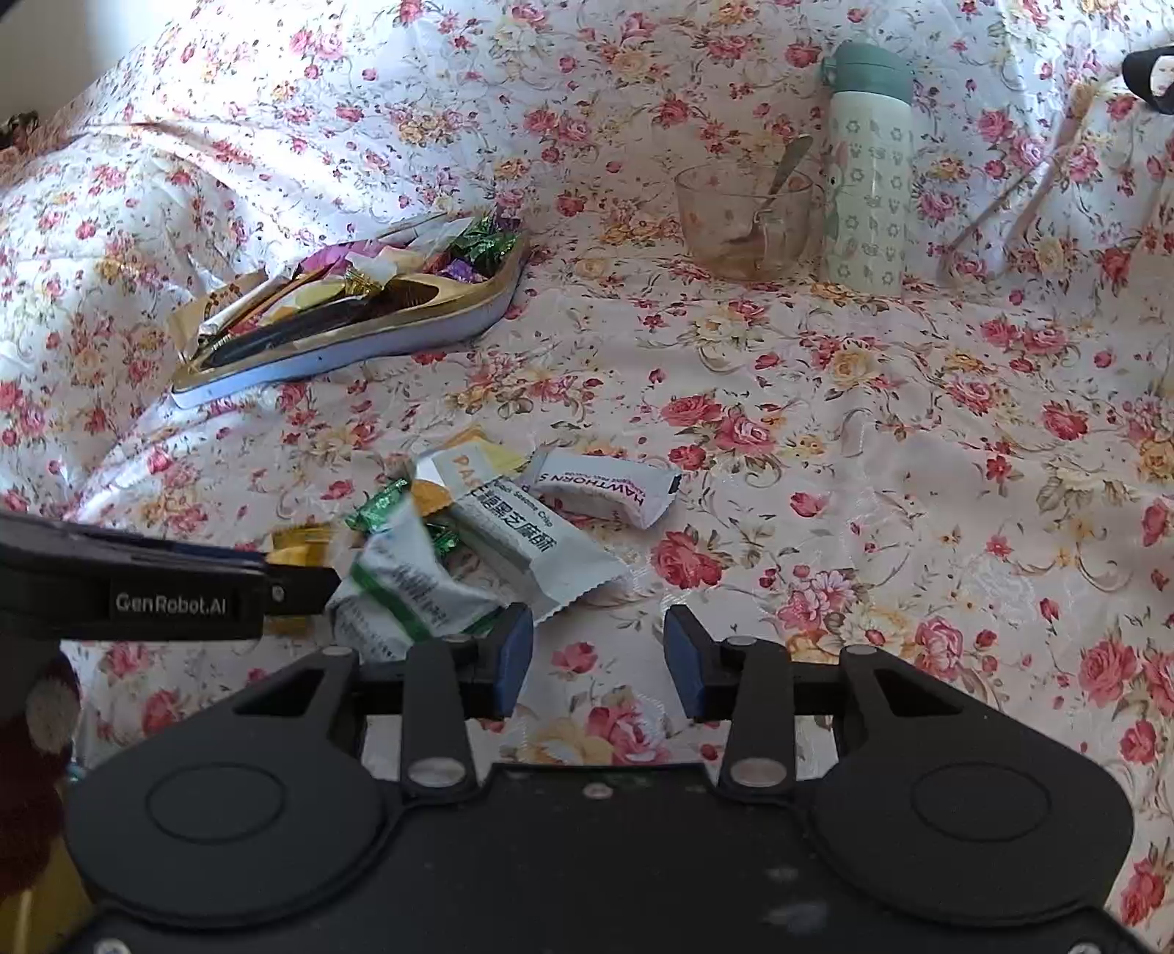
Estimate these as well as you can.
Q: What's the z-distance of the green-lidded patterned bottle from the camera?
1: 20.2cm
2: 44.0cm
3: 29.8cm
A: 3
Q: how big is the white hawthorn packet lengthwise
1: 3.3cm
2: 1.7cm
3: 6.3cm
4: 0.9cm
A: 3
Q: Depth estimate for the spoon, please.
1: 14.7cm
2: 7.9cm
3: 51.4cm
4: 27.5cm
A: 4
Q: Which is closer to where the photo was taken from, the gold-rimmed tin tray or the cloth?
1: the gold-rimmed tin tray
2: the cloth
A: 2
